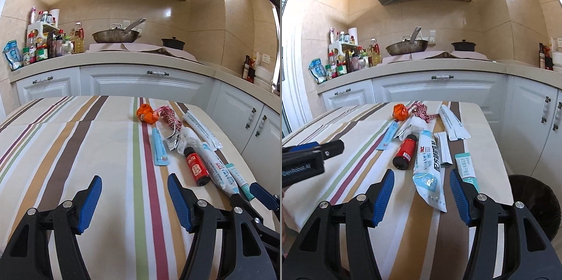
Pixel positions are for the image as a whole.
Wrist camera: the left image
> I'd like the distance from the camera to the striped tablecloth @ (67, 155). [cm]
20.7 cm
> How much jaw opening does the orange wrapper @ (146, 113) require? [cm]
5.2 cm
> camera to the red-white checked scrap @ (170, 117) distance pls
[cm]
30.1 cm
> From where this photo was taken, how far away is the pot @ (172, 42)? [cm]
71.5 cm
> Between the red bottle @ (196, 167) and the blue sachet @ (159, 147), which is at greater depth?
The blue sachet
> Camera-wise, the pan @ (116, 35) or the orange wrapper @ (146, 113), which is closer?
The orange wrapper
